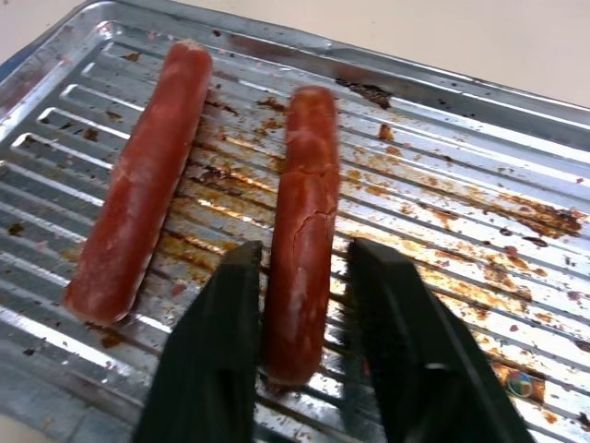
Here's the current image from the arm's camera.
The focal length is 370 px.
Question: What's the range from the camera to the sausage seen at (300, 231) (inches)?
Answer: 3.7 inches

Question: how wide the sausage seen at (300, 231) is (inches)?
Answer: 0.6 inches

